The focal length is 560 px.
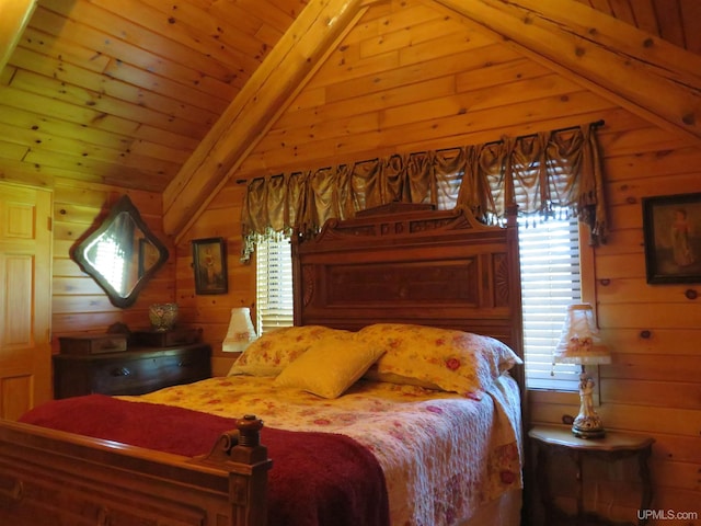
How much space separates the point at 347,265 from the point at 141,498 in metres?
2.37

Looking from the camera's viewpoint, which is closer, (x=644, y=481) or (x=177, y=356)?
(x=644, y=481)

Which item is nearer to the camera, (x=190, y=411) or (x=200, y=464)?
(x=200, y=464)

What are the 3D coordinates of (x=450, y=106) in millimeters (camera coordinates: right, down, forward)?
(640, -996, 3564)

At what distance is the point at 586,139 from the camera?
10.1 feet

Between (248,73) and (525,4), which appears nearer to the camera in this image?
(525,4)

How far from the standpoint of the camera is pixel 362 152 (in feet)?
12.8

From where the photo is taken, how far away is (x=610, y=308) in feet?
9.96

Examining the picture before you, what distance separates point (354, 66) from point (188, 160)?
1.60 metres

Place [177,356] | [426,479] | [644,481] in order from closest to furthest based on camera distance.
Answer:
[426,479], [644,481], [177,356]

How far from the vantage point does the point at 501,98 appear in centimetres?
339

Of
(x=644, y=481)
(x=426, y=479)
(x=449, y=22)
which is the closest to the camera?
(x=426, y=479)

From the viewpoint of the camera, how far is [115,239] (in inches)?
173

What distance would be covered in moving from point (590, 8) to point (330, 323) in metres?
2.40

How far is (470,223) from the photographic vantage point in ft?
10.9

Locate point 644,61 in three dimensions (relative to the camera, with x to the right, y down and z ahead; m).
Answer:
(1.50, -1.02, 2.84)

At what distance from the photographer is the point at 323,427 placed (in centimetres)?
209

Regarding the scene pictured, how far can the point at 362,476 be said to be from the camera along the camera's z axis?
5.30ft

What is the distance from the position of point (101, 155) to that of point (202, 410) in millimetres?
2498

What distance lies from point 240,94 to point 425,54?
4.84ft

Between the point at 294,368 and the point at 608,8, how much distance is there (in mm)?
2493

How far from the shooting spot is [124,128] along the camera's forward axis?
4.00 metres

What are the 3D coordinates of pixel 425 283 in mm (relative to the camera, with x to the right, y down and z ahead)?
(465, 126, 3463)
